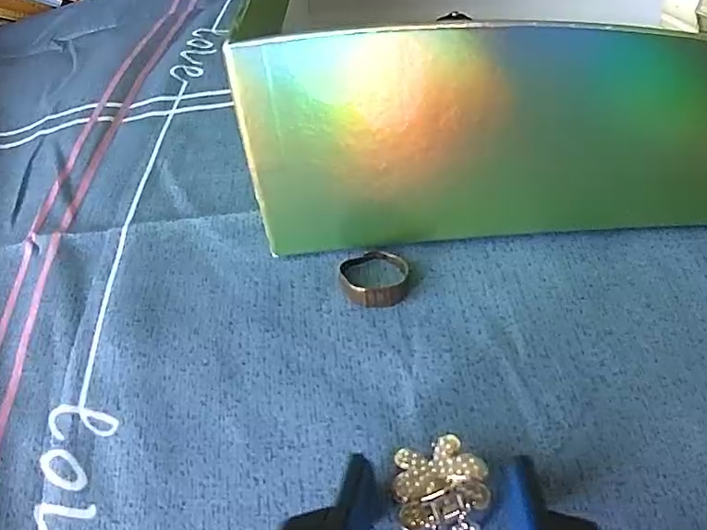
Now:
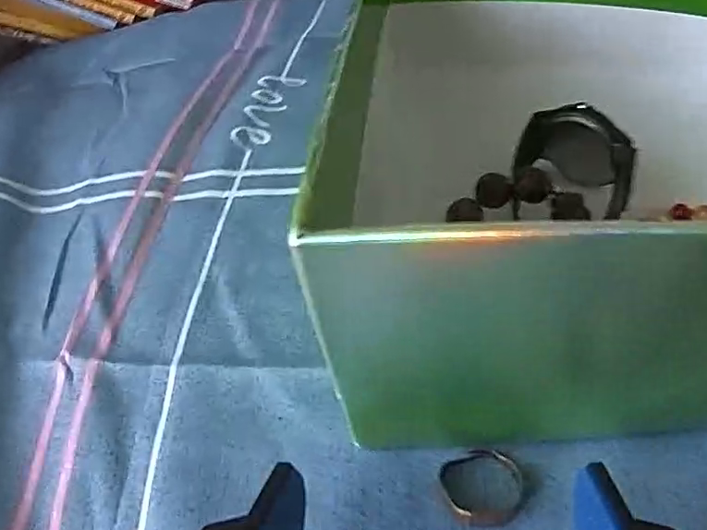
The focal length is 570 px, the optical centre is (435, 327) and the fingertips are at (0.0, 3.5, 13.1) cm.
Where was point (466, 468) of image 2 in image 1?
[362, 266]
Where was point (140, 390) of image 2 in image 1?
[96, 248]
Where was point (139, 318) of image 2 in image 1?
[94, 202]
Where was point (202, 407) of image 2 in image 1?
[148, 251]
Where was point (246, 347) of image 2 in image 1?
[185, 207]
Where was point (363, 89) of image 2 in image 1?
[282, 8]
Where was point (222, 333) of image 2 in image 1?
[165, 202]
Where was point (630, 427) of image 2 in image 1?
[501, 228]
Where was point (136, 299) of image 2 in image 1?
[92, 190]
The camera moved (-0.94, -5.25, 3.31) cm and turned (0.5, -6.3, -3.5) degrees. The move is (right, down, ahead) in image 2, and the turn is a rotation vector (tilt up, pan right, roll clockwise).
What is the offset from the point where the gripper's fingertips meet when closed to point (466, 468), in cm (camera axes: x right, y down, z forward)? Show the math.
Same point in image 1: (362, 266)
Lens distortion: small
Corrected for the turn = (362, 266) rotated by (-0.5, 6.3, 3.5) degrees = (429, 269)
Shift in y = 269 − 468 = -199 px
Pixels from centre = 269 − 327 = -58 px
Depth = (focal length × move down − pixels from centre × move ahead) ÷ shift = (570 × (-5.25) − (-58) × 3.31) ÷ (-199) = (-2992.5 − (-191.98)) ÷ (-199) = -2800.52 ÷ (-199) = 14.1 cm
Right of the camera = (x − centre x) × depth ÷ focal length = (466 − 435) × 14.1 ÷ 570 = 0.8 cm
Down from the camera = (y − centre y) × depth ÷ focal length = (468 − 327) × 14.1 ÷ 570 = 3.5 cm
Offset = (right, down, depth) − fingertips = (0.8, 3.5, 14.1) − (0.0, 3.5, 13.1) = (0.8, 0.0, 1.0) cm
Is that point where the fingertips would close? maybe
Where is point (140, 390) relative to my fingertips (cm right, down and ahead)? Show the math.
Same point in image 1: (96, 248)
Lens distortion: too large to triangulate
Depth by eye ≈ 15.6 cm
Right of the camera ≈ -9.0 cm
Down from the camera ≈ 1.9 cm
Offset = (right, down, depth) − fingertips = (-9.0, 1.9, 15.6) − (0.0, 3.5, 13.1) = (-9.0, -1.6, 2.5) cm
Is that point where the fingertips would close? no
